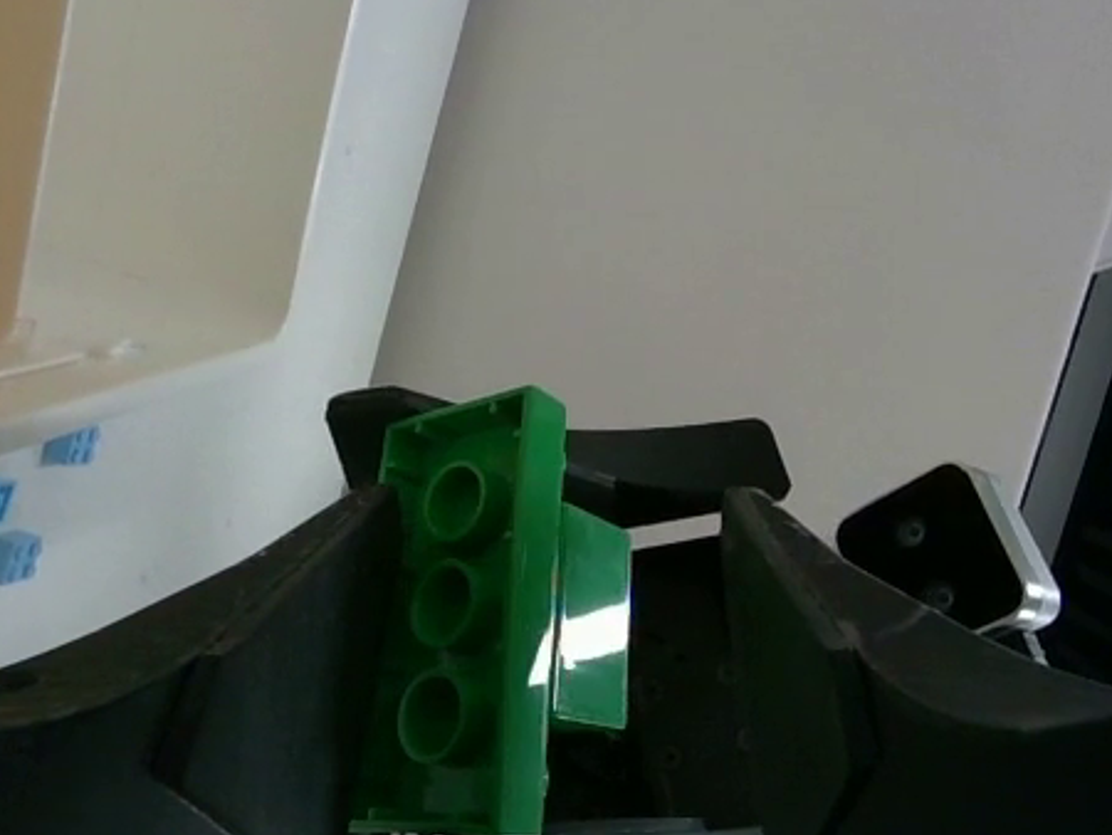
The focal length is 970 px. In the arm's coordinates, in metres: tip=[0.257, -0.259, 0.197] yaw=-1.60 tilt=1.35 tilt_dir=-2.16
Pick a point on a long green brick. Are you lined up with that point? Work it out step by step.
Long green brick: pixel (463, 648)
Where the gripper would land if lowered vertically: (553, 502)
Gap right in the picture: about -0.023 m
Gap up in the picture: about 0.011 m (measured in the arm's xy plane; from this camera angle, the point appears below the landing spot)
Picture right, in the arm's axes = (cos(yaw), sin(yaw)) = (cos(-1.60), sin(-1.60)) = (-0.029, -1.000)
Picture up, in the arm's axes = (-sin(yaw), cos(yaw)) = (1.000, -0.029)
Move = gap right * picture right + gap up * picture up = -0.023 * (-0.029, -1.000) + 0.011 * (1.000, -0.029) = (0.012, 0.023) m
Target = tip + move = (0.257, -0.259) + (0.012, 0.023) = (0.269, -0.236) m
Length of the move = sqrt(0.012^2 + 0.023^2) = 0.026 m
Lined up (within 0.02 m)? 0.026 >= 0.02, so no
